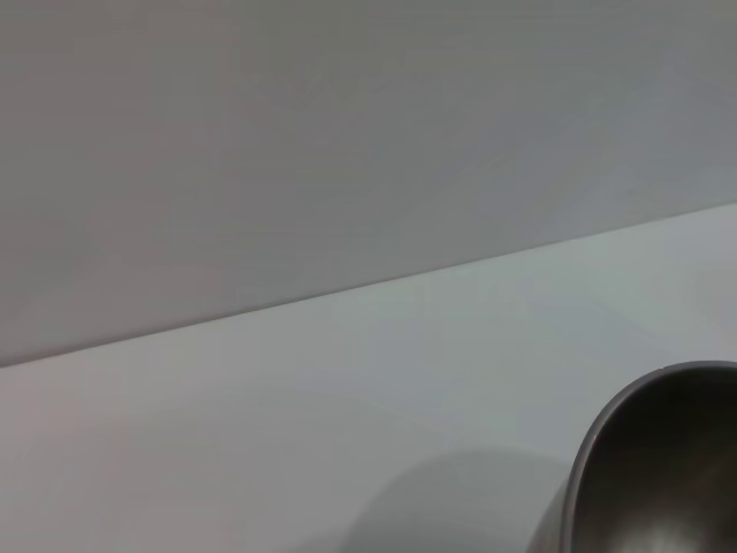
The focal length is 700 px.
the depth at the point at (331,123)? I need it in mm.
328 millimetres
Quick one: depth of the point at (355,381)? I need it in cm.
38.2 centimetres
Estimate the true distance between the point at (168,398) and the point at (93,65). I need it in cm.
16.5 centimetres
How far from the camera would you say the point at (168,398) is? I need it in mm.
349 millimetres
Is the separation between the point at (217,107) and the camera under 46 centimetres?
yes
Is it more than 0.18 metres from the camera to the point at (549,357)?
yes
